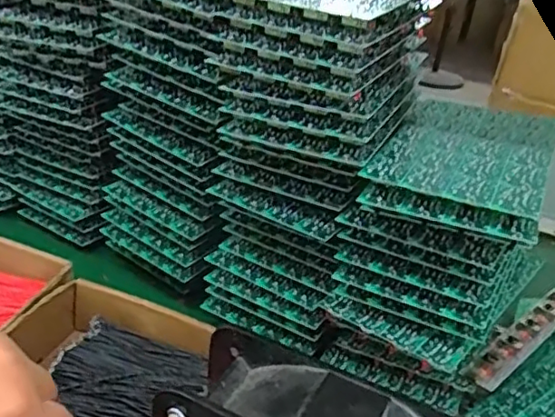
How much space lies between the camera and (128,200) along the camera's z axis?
551mm

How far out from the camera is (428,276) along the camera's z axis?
16.36 inches

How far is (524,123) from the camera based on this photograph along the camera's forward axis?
489 mm

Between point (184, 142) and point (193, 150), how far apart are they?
1.8cm

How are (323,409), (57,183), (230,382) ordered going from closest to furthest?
(323,409)
(230,382)
(57,183)

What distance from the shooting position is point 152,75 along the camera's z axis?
0.481 m

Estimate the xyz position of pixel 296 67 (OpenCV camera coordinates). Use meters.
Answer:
(0.012, -0.091, 0.406)

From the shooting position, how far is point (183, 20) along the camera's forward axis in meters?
0.445

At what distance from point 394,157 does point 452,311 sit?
10.7 centimetres

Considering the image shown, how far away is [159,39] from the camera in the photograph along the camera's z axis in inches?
18.46

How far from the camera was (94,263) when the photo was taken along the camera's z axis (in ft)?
2.026

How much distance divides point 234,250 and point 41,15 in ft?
0.881

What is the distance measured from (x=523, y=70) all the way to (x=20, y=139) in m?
1.955

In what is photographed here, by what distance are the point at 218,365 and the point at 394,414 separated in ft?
0.293

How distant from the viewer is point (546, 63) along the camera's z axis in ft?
7.066

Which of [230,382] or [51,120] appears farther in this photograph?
[51,120]

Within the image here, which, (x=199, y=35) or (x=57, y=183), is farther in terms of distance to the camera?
(x=57, y=183)

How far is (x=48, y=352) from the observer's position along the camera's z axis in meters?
0.477

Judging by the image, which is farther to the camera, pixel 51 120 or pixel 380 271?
pixel 51 120

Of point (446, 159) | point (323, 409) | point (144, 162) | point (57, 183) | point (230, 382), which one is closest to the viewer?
point (323, 409)

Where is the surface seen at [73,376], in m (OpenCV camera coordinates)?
(-0.142, 0.116, 0.421)

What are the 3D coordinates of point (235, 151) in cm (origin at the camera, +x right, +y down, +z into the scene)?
(-3.2, -4.3, 46.6)

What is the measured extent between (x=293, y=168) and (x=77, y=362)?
0.207 metres
